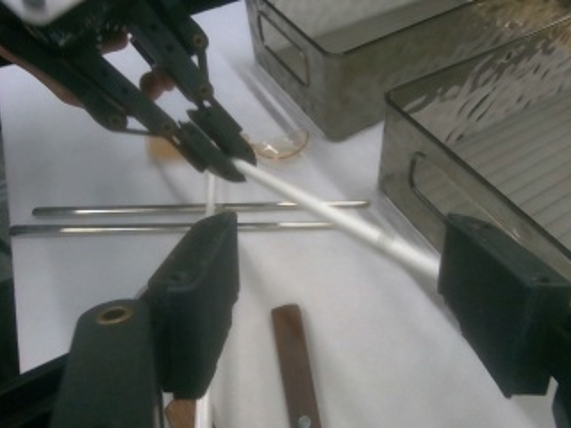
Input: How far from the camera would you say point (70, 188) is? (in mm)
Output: 304
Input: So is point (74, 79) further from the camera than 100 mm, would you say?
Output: Yes
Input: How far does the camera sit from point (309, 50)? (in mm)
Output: 266
